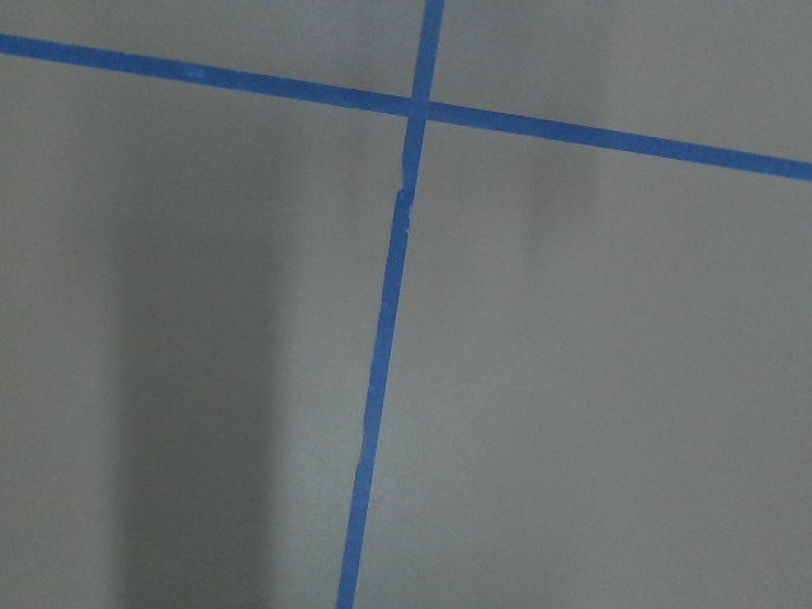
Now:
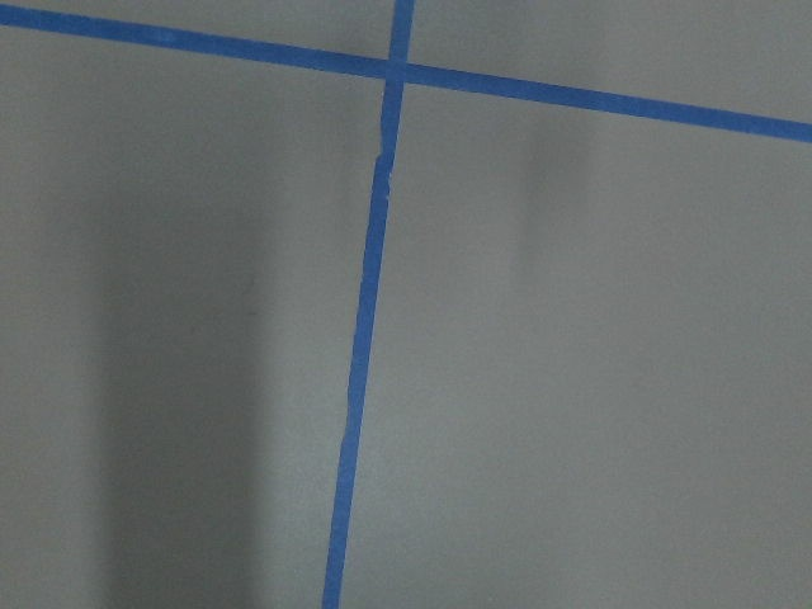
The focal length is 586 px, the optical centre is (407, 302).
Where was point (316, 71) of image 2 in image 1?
[341, 108]
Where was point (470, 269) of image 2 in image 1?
[485, 299]
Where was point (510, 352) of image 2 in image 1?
[523, 379]
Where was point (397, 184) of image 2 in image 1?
[417, 217]
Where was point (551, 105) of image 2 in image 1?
[566, 144]
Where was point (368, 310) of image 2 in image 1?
[387, 338]
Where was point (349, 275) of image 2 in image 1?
[369, 304]
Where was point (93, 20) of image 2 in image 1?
[126, 56]
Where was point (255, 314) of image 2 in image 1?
[277, 340]
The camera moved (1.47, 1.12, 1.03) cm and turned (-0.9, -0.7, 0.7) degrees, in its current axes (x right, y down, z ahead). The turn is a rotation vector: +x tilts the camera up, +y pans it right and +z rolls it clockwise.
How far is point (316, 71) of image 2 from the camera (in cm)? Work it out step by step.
Match in image 1: (341, 108)
Lens distortion: small
With the camera's turn undone = (341, 108) rotated by (0.9, 0.7, -0.7) degrees = (345, 99)
Disparity in x = 345 − 316 = 29 px
Pixels from centre = 345 − 407 = -62 px
Depth = (focal length × move right − pixels from centre × move ahead) / disparity = (586 × 1.47 − (-62) × 1.03) / 29 = (861.42 − (-63.86)) / 29 = 925.28 / 29 = 31.9 cm
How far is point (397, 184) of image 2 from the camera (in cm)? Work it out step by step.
Match in image 1: (417, 217)
Lens distortion: small
With the camera's turn undone = (417, 217) rotated by (0.9, 0.7, -0.7) degrees = (423, 207)
Disparity in x = 423 − 397 = 26 px
Pixels from centre = 423 − 407 = 16 px
Depth = (focal length × move right − pixels from centre × move ahead) / disparity = (586 × 1.47 − 16 × 1.03) / 26 = (861.42 − 16.48) / 26 = 844.94 / 26 = 32.5 cm
